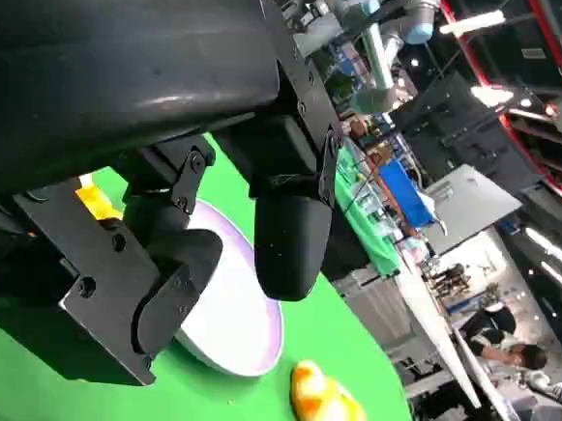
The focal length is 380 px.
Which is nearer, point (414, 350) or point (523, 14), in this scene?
point (414, 350)

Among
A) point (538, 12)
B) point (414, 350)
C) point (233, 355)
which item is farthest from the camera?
point (538, 12)

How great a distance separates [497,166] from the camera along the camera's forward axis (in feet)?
7.098

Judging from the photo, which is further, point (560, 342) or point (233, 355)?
point (560, 342)

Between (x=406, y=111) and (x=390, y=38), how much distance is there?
3.137 feet

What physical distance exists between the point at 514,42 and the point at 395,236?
15.377 feet

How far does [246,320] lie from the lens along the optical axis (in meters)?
0.409

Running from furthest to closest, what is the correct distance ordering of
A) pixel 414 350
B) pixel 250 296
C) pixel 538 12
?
pixel 538 12
pixel 414 350
pixel 250 296

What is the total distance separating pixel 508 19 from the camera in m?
4.421

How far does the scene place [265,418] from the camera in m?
0.351

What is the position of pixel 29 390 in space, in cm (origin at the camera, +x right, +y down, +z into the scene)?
(-13.1, 9.5, 20.0)

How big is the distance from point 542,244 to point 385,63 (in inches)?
187.66

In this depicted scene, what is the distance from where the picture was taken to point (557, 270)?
4.913 meters

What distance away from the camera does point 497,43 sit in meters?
4.929

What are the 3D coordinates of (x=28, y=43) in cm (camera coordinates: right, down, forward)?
(-3.5, -2.3, 5.3)

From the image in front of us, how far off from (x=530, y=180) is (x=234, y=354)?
2276mm

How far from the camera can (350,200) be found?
1.155 m

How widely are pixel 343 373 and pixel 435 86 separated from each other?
232.3cm

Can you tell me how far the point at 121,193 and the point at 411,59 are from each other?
5894 mm

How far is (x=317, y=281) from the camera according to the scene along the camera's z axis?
70.6 cm

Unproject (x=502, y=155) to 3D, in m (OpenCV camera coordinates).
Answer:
(1.276, -0.316, 2.157)

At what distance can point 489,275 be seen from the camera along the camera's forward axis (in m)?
5.162

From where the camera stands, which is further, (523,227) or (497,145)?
(523,227)
